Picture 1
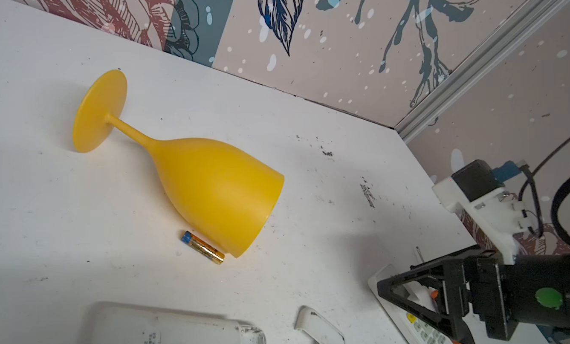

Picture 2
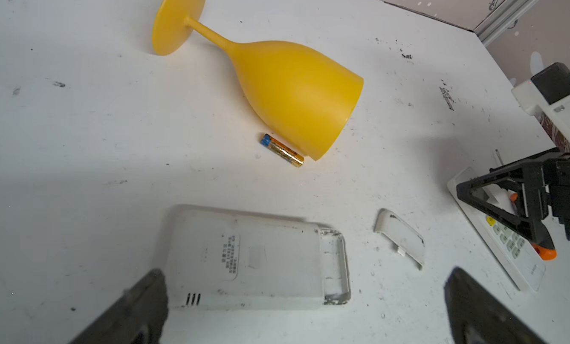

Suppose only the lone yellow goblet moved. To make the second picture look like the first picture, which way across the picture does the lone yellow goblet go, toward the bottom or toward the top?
toward the bottom

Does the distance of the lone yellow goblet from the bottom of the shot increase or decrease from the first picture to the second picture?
increase

